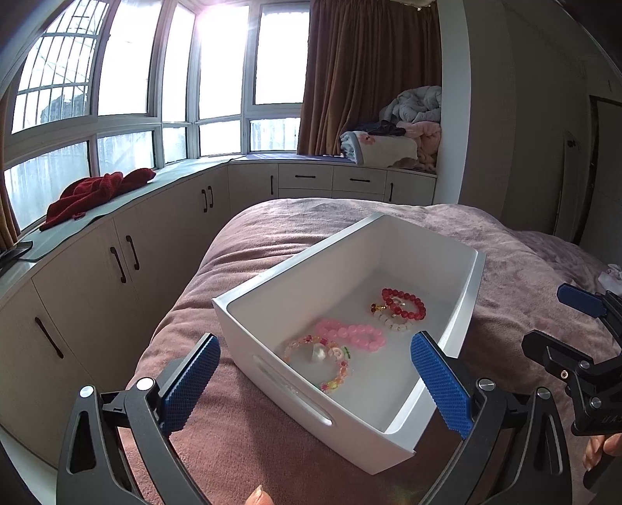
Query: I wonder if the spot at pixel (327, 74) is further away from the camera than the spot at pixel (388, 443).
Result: Yes.
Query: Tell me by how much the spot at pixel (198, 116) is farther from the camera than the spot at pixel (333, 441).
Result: The spot at pixel (198, 116) is more remote from the camera than the spot at pixel (333, 441) by 1622 mm.
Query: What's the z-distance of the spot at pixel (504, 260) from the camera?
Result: The spot at pixel (504, 260) lies at roughly 410 mm from the camera.
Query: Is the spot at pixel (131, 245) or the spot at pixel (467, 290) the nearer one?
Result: Between the spot at pixel (131, 245) and the spot at pixel (467, 290), the one closer to the camera is the spot at pixel (467, 290).
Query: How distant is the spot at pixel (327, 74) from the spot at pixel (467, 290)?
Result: The 3D distance between the spot at pixel (467, 290) and the spot at pixel (327, 74) comes to 2029 mm.
